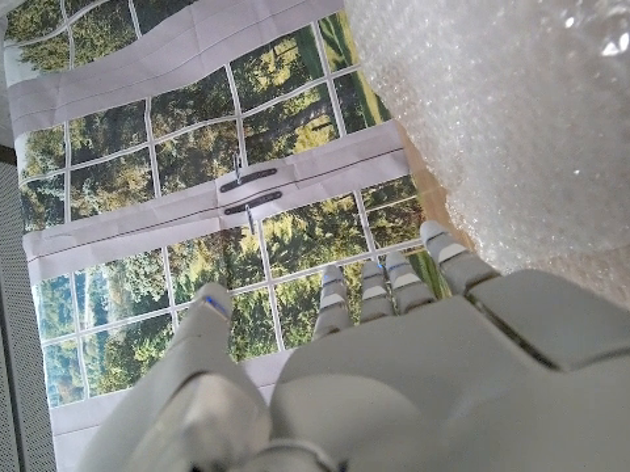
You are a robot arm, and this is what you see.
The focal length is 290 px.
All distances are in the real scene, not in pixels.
Compute the norm of the vector from the spot at pixel (67, 344) to the spot at pixel (467, 57). Round it.
Answer:
Best guess: 30in.
Is the spot at pixel (467, 57) in front of the spot at pixel (129, 180), as seen from the camera?
Answer:
yes
Who's farther from the camera here, the spot at pixel (67, 344) or the spot at pixel (578, 228)?
Answer:
Farther: the spot at pixel (67, 344)
I need to know which is nearer the camera, the spot at pixel (50, 416) or the spot at pixel (412, 76).
Answer:
The spot at pixel (412, 76), it seems.
